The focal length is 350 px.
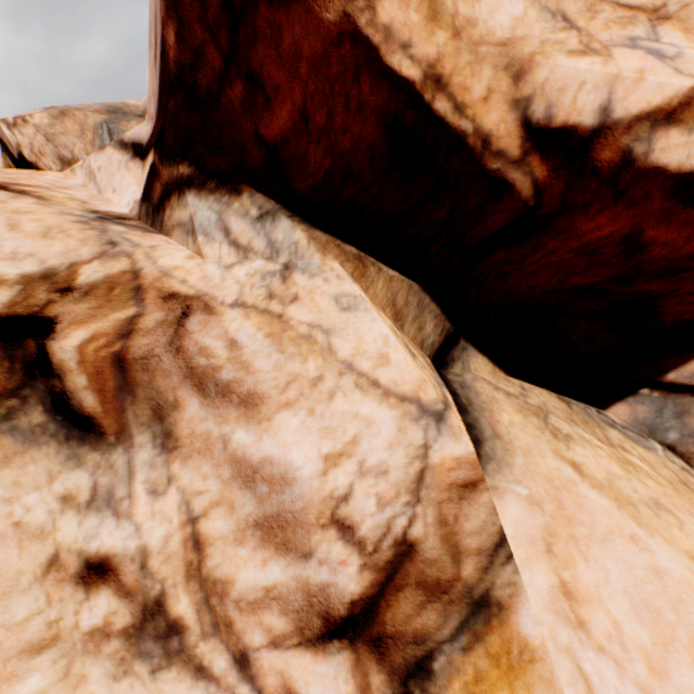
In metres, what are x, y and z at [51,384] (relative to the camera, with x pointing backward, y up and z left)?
(-3.10, -0.33, 2.64)

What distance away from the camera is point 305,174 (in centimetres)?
445

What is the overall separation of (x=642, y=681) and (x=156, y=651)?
4.22 m

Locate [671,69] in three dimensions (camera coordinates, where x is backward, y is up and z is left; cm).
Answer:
(-354, 283, -331)

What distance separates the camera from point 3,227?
3752 mm

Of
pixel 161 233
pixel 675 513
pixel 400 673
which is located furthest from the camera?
pixel 161 233

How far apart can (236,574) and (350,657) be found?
1.26 m

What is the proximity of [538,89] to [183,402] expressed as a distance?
4.80m

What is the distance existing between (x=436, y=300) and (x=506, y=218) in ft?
4.50

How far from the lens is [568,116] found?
11.9 ft

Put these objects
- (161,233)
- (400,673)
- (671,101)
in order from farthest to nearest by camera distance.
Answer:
(161,233)
(671,101)
(400,673)

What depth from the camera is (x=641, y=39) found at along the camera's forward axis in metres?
3.83

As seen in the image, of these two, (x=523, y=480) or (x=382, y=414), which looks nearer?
(x=382, y=414)

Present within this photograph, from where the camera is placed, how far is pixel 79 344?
3057 millimetres

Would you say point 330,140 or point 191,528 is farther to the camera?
point 330,140

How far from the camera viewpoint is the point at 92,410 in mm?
3219

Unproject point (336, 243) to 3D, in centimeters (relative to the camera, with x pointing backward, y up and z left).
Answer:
(-445, 133, 13)

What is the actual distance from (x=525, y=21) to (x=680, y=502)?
580cm

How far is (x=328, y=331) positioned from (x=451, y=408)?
1.51 m

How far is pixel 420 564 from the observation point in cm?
310

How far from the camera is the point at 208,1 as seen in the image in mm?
3303

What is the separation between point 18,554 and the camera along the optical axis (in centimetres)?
339
